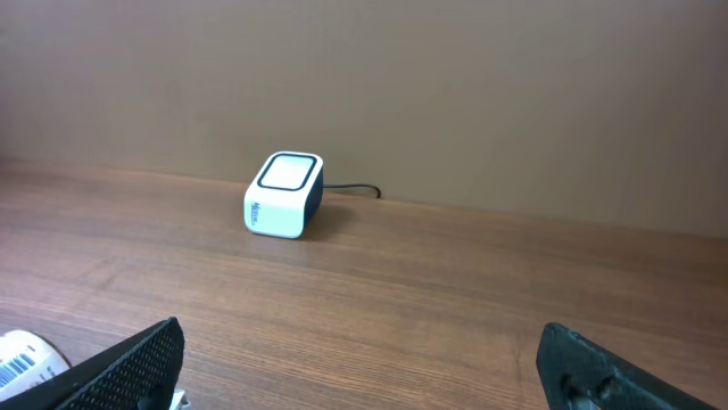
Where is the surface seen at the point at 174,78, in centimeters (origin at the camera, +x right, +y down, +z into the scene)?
(-32.6, -22.0, 64.2)

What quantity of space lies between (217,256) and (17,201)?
414 millimetres

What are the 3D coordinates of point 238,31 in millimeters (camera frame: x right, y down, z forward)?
(-194, -274, 583)

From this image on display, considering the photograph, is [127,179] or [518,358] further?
[127,179]

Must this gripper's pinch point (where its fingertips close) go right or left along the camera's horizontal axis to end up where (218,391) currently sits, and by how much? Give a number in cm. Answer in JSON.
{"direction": "left", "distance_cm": 11.2}

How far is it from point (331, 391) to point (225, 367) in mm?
94

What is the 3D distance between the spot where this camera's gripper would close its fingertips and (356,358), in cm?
25.0

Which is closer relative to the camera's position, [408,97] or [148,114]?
[408,97]

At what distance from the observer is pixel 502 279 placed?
43.5 centimetres

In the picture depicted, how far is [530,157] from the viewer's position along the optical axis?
0.561m

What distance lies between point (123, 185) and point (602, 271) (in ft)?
2.556

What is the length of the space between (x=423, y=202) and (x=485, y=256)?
0.579 feet

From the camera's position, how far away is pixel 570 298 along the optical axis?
1.327 ft

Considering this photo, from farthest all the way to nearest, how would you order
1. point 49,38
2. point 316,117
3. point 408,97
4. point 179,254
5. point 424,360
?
point 49,38, point 316,117, point 408,97, point 179,254, point 424,360

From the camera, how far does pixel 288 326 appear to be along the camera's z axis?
359mm

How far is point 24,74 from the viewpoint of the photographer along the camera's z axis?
27.97 inches

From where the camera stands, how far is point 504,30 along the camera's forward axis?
0.499 m

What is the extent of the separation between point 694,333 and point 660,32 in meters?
0.362

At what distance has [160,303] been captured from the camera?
38.3cm

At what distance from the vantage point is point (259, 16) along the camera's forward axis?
22.30 inches

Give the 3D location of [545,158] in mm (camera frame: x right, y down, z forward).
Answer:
(280, -68, 557)

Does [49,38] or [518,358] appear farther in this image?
[49,38]

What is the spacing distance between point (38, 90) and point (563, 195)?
984mm

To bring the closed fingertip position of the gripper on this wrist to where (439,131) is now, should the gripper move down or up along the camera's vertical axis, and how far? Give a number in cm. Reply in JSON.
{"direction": "up", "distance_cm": 14.7}

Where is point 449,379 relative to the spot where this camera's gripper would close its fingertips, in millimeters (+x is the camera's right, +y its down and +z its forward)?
(74, 111, 210)

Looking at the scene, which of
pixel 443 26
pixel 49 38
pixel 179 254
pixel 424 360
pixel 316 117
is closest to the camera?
pixel 424 360

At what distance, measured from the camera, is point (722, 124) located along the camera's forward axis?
487 mm
